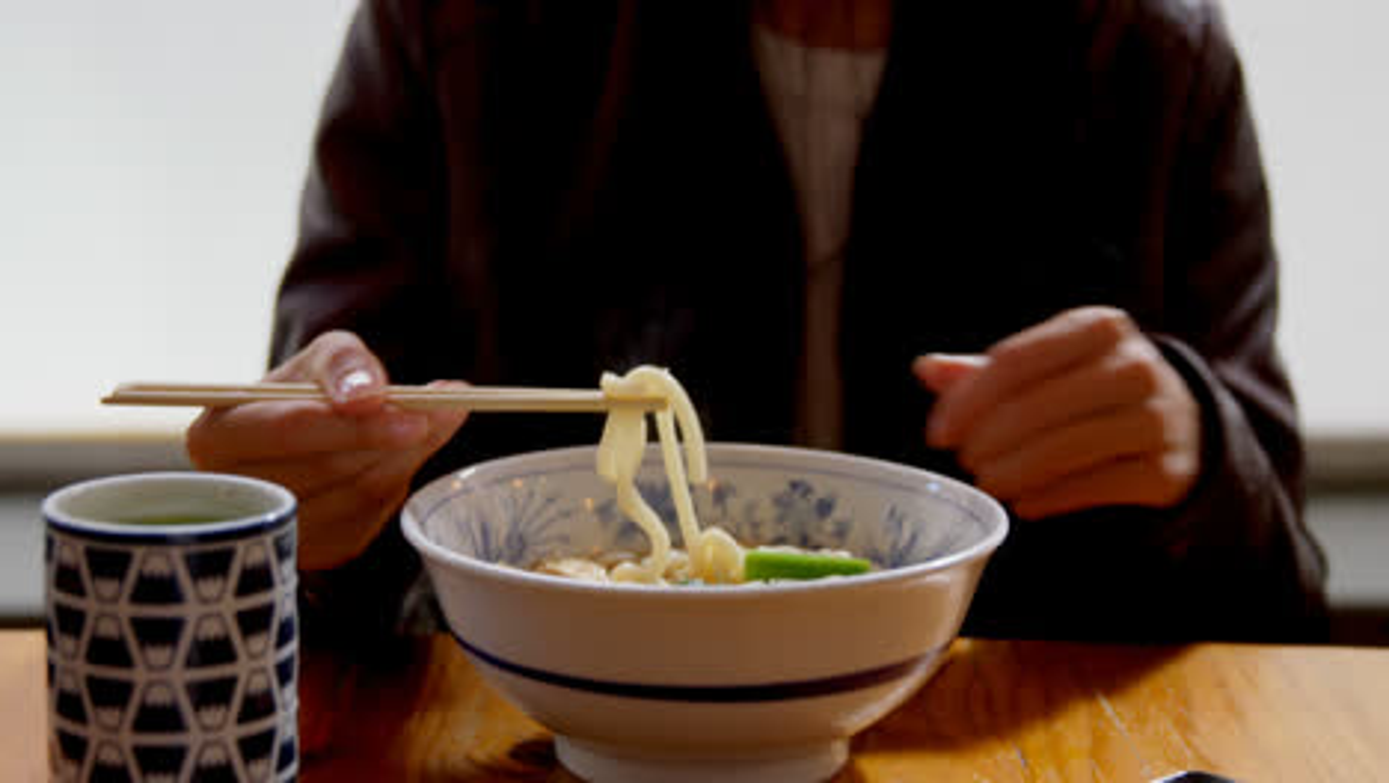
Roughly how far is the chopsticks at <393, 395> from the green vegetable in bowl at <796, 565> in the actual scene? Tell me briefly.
Best guess: 0.152 metres.
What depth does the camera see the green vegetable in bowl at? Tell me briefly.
Maybe 0.727 metres.
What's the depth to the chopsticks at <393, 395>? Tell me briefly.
That's 0.733 metres.
